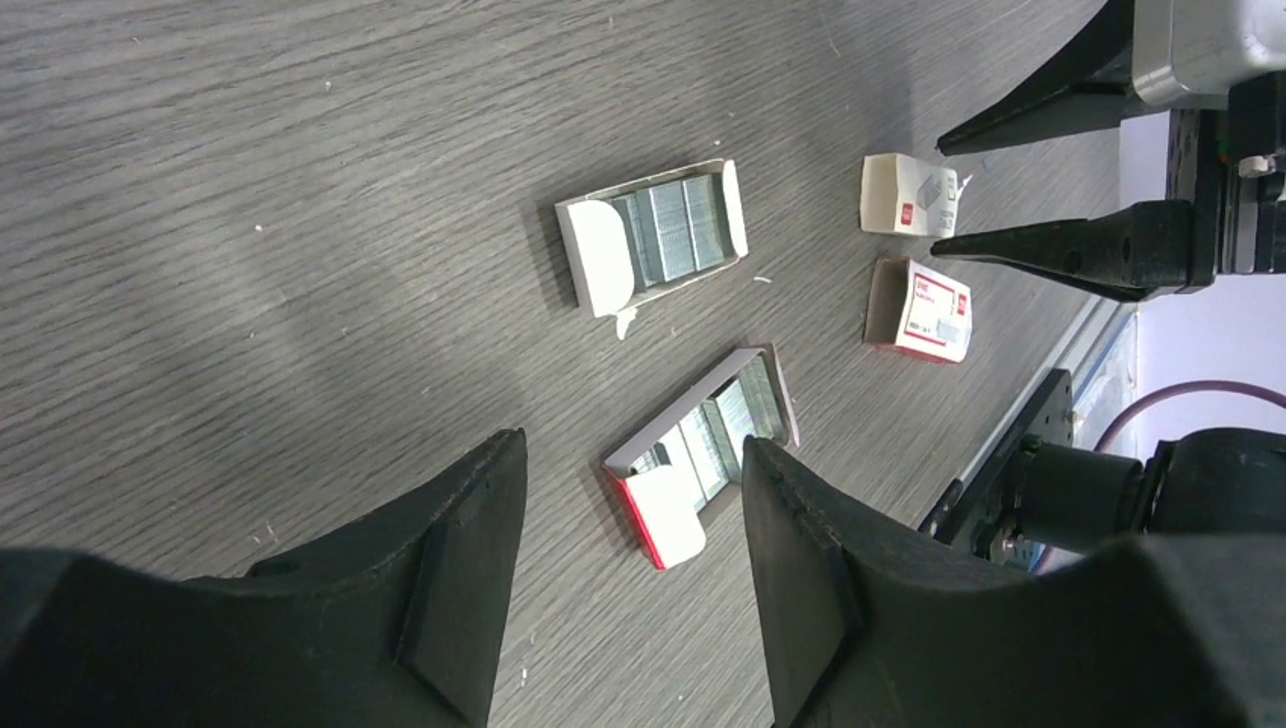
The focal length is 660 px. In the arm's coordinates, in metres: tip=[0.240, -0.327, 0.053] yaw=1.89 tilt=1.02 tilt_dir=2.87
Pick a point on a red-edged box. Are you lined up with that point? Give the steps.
Red-edged box: at (672, 469)
Going straight down, the gripper lands at: (538, 425)
Offset right in the picture ≈ 0.032 m
Offset up in the picture ≈ -0.014 m
Picture right, in the arm's axes = (cos(yaw), sin(yaw)) = (cos(1.89), sin(1.89)) = (-0.314, 0.949)
Picture up, in the arm's axes = (-sin(yaw), cos(yaw)) = (-0.949, -0.314)
Move = offset right × picture right + offset up × picture up = 0.032 × (-0.314, 0.949) + (-0.014) × (-0.949, -0.314) = (0.003, 0.035) m
Target = tip + move = (0.240, -0.327) + (0.003, 0.035) = (0.243, -0.292) m
Length of the move = √(0.003² + 0.035²) = 0.035 m
Lined up (within 0.02 m)? 0.035 ≥ 0.02, so no
